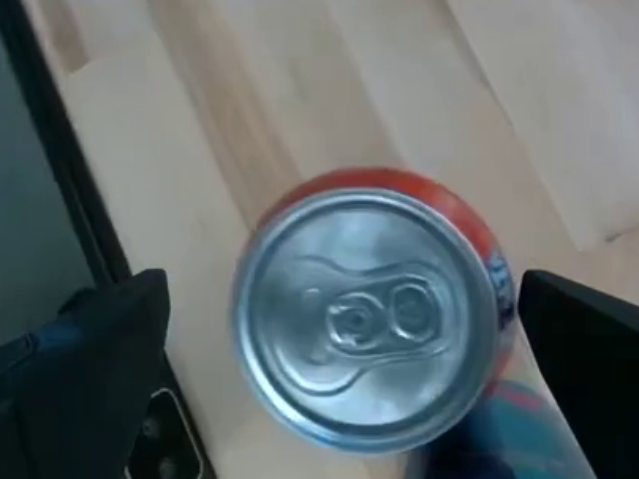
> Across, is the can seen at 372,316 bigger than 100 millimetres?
no
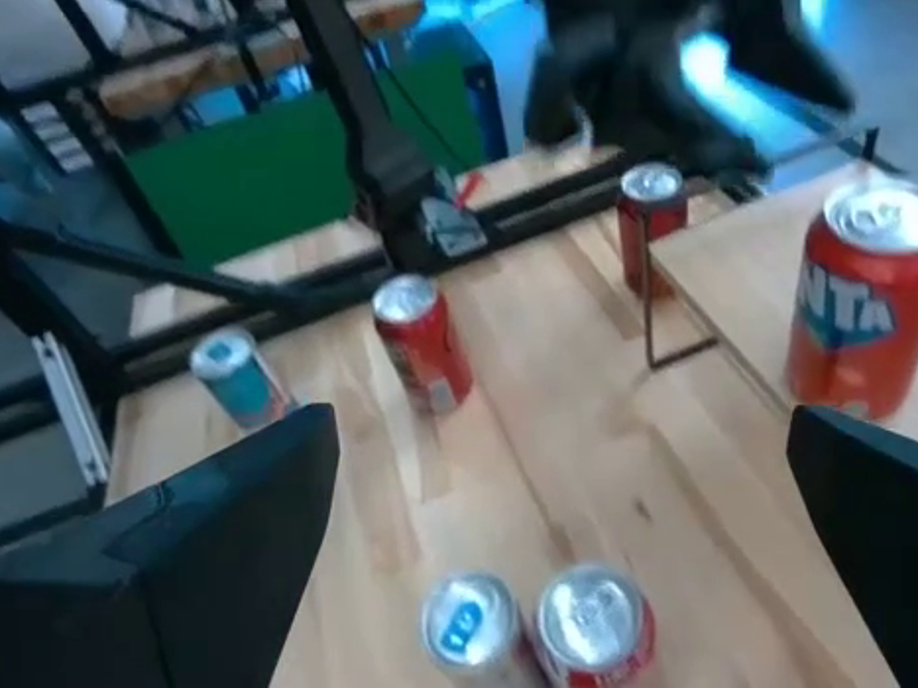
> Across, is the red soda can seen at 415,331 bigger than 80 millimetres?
no
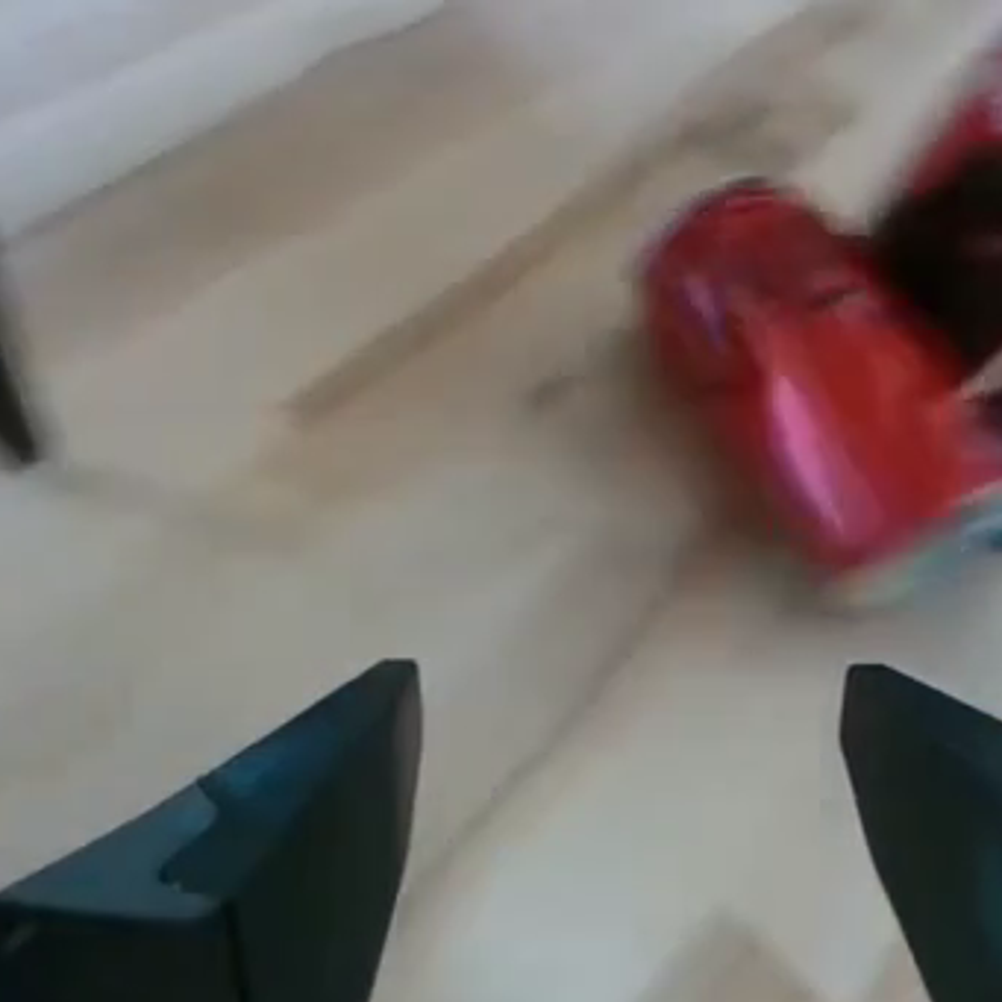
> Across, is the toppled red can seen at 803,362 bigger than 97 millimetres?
no
